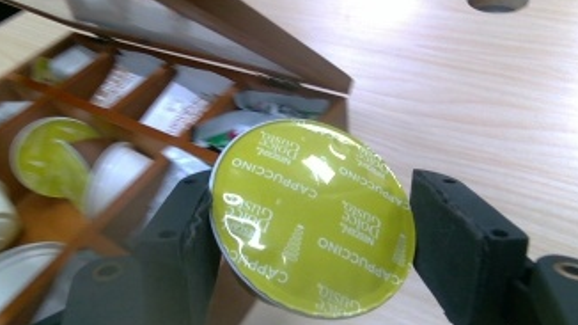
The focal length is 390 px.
The breadth of the yellow capsule lid seen at (312, 221) is about 5 cm.
The estimated depth of the yellow capsule lid seen at (312, 221) from the camera is 9 cm.
